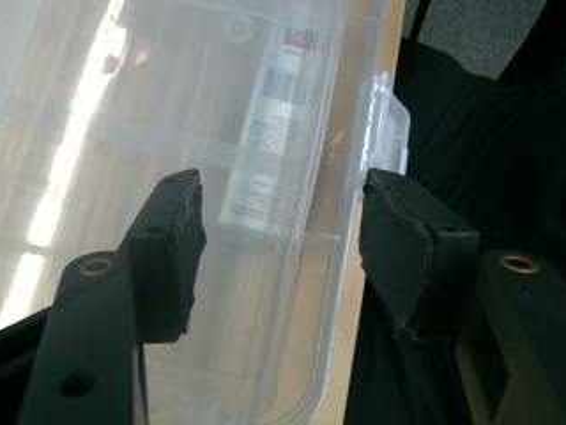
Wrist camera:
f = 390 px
Q1. Please compute the straight-line distance between the spot at pixel (457,45) and the spot at pixel (413,388). Report lengths in mm. Just the number.
A1. 990

Q2. How far would I have to move to get from the spot at pixel (121,326) to the spot at pixel (213,69) in a straight line, in mm? Just the number.
A2. 200

Q3. Given the spot at pixel (213,69) and the spot at pixel (467,185), return the one closer to the camera.
A3. spot at pixel (213,69)

Q4. Could you figure out which of the spot at pixel (413,388) and the spot at pixel (333,310) is farther away?
A4. spot at pixel (413,388)

